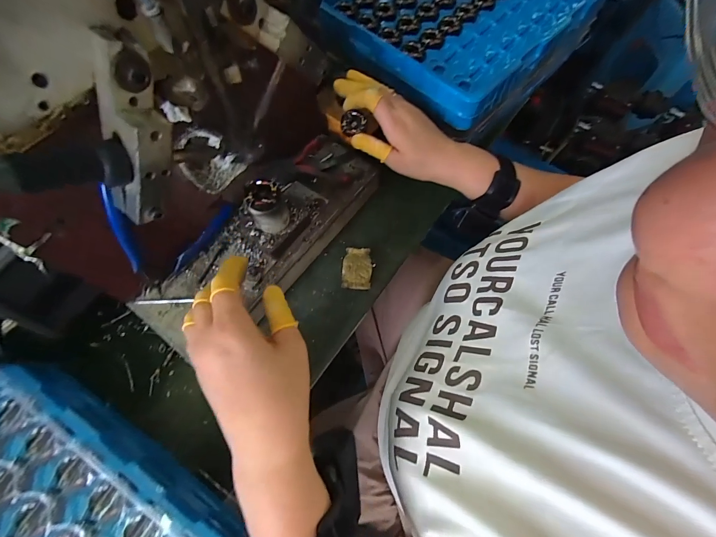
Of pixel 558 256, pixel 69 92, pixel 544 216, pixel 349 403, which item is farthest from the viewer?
pixel 349 403

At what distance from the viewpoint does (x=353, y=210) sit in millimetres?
401

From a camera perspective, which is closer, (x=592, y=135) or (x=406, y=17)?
(x=406, y=17)

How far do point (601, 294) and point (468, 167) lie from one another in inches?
8.64

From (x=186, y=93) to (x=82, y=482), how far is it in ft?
1.041

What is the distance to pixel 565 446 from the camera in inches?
6.61

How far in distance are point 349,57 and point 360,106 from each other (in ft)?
0.416

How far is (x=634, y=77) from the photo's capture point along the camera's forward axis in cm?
117.2

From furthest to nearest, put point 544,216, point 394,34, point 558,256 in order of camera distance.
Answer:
point 394,34
point 544,216
point 558,256

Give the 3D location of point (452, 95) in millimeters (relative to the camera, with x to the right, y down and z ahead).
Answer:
(109, -200, 379)

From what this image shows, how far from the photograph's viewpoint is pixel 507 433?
0.196 m

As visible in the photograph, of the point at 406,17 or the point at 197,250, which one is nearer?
the point at 197,250

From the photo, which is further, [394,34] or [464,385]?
[394,34]

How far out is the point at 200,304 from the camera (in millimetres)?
239

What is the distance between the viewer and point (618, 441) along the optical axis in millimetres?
151

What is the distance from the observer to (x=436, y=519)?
22.1 cm

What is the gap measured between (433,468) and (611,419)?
0.384 feet

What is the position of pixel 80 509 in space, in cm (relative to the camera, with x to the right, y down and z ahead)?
(-22.1, 19.2, 26.1)

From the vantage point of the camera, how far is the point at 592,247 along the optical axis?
237 millimetres

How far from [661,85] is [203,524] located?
1690 mm

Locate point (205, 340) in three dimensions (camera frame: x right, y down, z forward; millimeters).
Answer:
(-100, 48, 216)

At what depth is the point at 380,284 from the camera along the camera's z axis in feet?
1.296

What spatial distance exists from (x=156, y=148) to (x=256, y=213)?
126 millimetres
